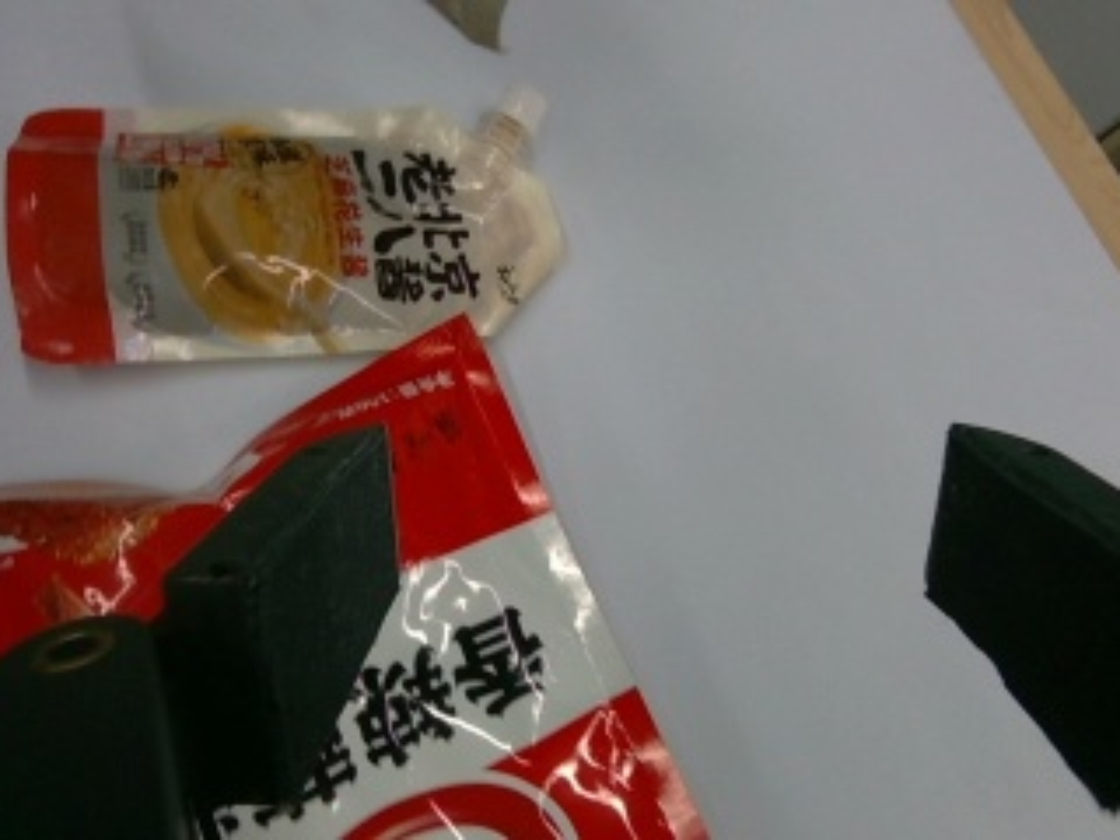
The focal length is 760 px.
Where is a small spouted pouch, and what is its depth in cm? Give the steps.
Location: (281, 225)
Endpoints: (9, 240), (554, 219)
Size in pixels = √((554 − 9)² + (240 − 219)²) = 545 px
Physical size ≈ 16.1 cm
Depth = focal length × physical size / size in pixels = 760 × 16.1 / 545 = 22.5 cm
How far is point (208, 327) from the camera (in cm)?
22.0
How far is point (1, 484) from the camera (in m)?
0.192
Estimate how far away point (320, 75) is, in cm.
27.6
